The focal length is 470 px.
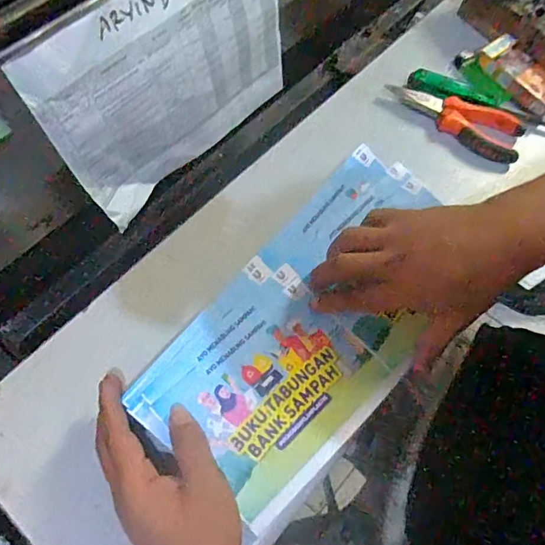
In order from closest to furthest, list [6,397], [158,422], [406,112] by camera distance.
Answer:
[158,422], [6,397], [406,112]

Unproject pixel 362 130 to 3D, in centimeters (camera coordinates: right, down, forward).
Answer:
(10.0, -15.6, 52.2)

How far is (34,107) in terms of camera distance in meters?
0.391

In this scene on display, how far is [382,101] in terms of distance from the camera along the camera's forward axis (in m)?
0.531

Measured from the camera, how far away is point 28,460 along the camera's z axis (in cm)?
37.4

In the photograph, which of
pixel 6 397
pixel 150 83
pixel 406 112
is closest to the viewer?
pixel 6 397

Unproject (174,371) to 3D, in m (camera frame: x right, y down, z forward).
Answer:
(-0.074, 0.074, 0.357)

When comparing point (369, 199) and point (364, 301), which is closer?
point (364, 301)

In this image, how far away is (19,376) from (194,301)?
0.512 ft

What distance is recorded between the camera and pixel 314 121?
0.523 m

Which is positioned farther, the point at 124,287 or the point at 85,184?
the point at 85,184

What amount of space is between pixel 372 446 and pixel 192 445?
22.1 centimetres

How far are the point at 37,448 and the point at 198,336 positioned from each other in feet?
0.522

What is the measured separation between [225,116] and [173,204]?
0.152 meters

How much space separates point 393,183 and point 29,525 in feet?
1.341

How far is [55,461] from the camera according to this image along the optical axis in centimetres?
37.7

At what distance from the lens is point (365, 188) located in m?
0.434

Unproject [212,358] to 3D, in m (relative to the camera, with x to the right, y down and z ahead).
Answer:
(-0.046, 0.066, 0.363)

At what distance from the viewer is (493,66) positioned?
0.536m

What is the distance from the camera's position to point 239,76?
1.776 feet

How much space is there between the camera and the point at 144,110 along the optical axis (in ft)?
1.533

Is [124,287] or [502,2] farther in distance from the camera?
[502,2]

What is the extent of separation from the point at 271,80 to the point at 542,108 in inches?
12.37
